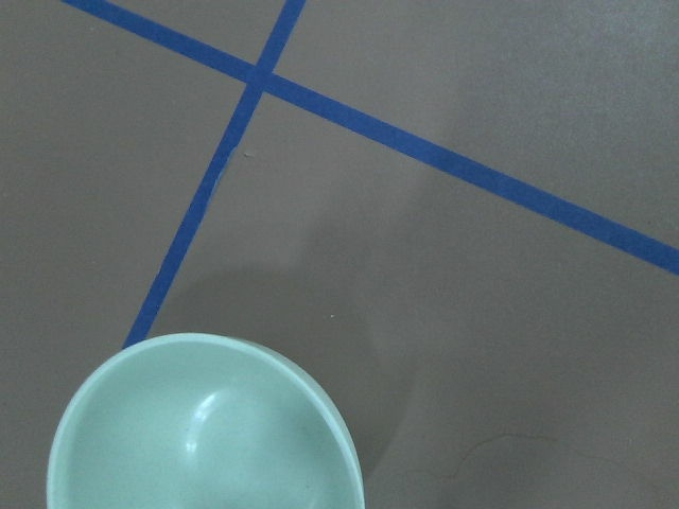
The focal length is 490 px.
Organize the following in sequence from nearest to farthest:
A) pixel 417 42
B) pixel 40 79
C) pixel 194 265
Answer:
pixel 417 42, pixel 194 265, pixel 40 79

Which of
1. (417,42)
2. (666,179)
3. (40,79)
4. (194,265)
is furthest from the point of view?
(40,79)

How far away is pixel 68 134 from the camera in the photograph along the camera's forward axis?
0.884 ft

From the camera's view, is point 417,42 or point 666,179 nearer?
point 666,179

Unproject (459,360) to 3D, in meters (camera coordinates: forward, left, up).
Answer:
(0.225, -0.055, -0.049)

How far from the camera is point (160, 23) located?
0.26 meters

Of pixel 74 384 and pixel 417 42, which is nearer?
pixel 417 42

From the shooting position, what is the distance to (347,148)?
9.33 inches

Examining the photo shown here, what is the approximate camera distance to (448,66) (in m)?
0.23

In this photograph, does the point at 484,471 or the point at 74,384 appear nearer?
the point at 484,471

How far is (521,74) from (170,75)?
17.5cm

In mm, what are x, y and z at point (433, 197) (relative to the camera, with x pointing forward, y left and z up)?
(228, -44, 26)

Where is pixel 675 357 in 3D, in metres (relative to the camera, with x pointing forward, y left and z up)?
(0.207, -0.142, -0.045)

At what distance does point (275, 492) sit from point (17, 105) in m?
0.25

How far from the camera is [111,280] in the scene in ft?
0.86

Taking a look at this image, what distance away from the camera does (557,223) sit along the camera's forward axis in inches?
8.54

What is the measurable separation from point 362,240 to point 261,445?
111mm

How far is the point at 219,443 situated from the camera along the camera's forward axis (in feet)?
0.79

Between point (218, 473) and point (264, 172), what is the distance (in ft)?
0.49

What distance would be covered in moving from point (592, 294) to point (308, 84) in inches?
6.46

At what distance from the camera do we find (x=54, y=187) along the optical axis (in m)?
0.27

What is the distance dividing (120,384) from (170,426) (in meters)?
0.04

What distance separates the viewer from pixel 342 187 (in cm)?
23.7
